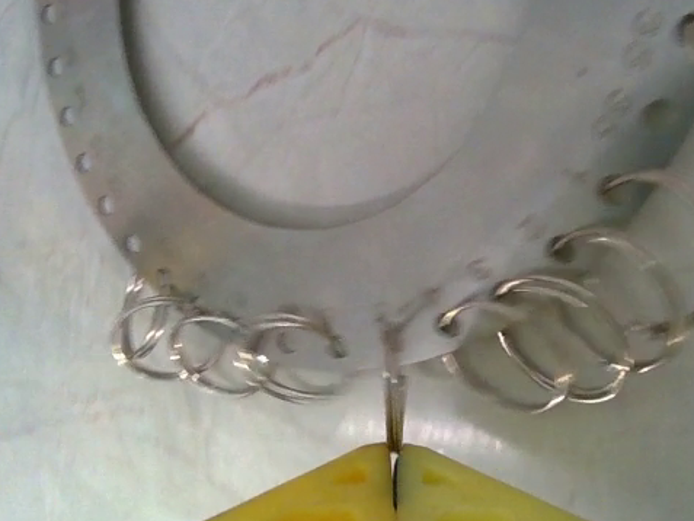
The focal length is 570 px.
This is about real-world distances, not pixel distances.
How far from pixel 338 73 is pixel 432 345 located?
52 mm

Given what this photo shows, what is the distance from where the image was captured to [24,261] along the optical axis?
0.16 metres

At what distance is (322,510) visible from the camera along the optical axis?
7.1 centimetres

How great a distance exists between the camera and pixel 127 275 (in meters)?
0.14

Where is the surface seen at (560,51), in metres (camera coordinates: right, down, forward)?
(0.032, -0.031, 0.084)

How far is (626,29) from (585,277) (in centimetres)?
3.7

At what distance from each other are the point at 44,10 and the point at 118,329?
78 mm

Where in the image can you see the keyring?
(393, 399)

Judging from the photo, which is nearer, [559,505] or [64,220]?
[559,505]

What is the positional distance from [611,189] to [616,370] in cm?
2.9

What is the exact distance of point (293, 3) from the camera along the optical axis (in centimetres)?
10.6

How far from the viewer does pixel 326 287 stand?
110 millimetres

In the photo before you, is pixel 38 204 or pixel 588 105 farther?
pixel 38 204

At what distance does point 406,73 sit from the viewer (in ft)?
0.32

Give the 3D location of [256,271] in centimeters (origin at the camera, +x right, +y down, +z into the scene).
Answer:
(-1.8, 0.2, 11.8)

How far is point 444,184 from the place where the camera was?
0.317ft

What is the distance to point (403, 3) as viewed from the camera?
9.5cm

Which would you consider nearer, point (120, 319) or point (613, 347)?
point (613, 347)
